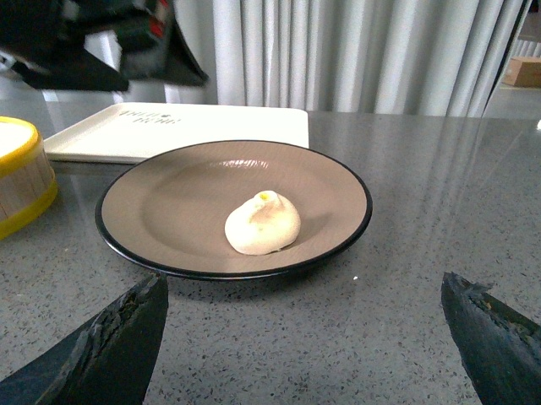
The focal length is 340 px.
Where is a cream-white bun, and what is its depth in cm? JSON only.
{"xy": [263, 223], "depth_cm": 23.7}
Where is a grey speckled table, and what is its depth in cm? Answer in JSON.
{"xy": [355, 338], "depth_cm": 21.8}
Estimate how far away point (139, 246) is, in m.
0.224
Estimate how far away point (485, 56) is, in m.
0.633
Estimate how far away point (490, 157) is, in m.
0.506
